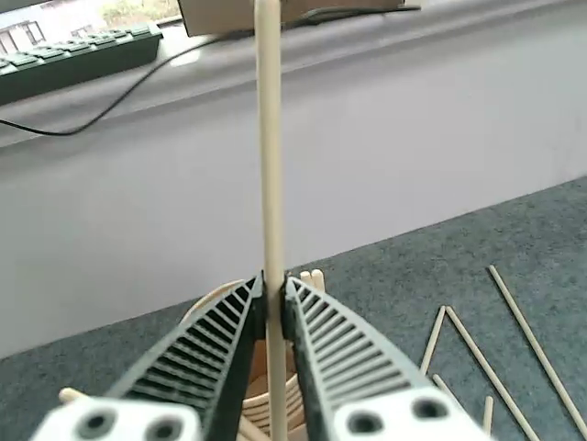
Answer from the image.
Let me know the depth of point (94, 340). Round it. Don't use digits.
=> fifty-one centimetres
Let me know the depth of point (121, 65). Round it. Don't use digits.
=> thirty-five centimetres
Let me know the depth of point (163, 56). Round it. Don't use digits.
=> thirty-six centimetres
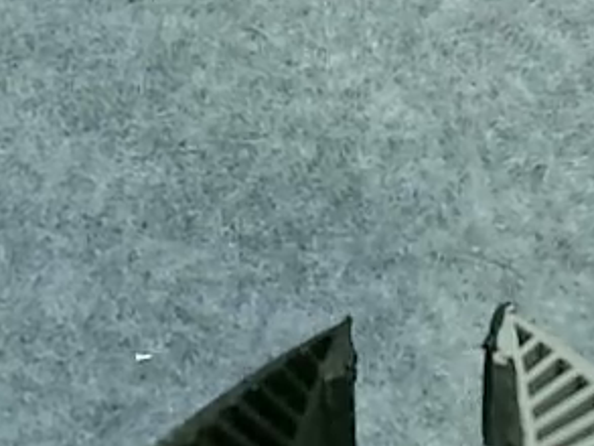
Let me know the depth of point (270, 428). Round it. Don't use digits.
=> eleven centimetres
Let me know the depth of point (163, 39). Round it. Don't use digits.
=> twenty centimetres
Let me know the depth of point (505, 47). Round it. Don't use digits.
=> eighteen centimetres
